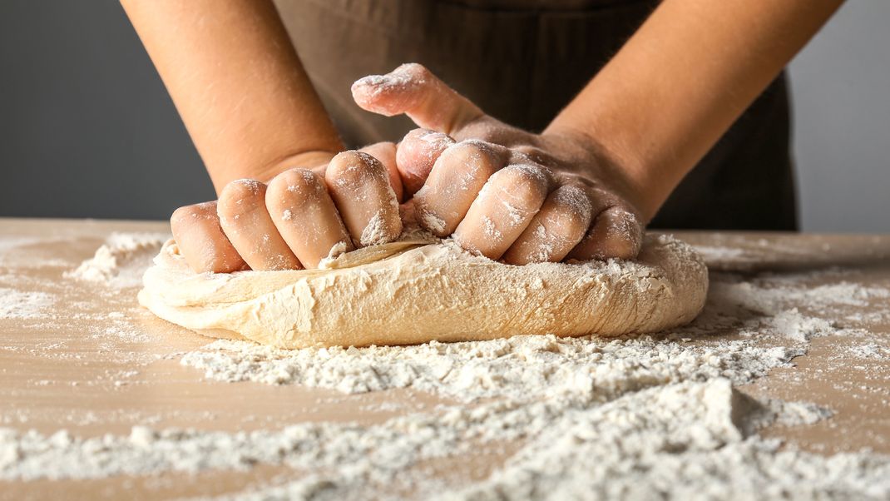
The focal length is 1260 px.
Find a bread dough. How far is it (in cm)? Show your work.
Location: (432, 297)
Edge pixels: (143, 302), (704, 288)
Span in pixels = √((704 - 143)² + (302 - 288)²) = 561 px
Real span ≈ 21.5 cm
Distance from the camera = focal length × real span / span in pixels = 1260 × 21.5 / 561 = 48.3 cm
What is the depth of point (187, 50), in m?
0.568
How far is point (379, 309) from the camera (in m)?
0.477
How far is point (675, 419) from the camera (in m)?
0.402
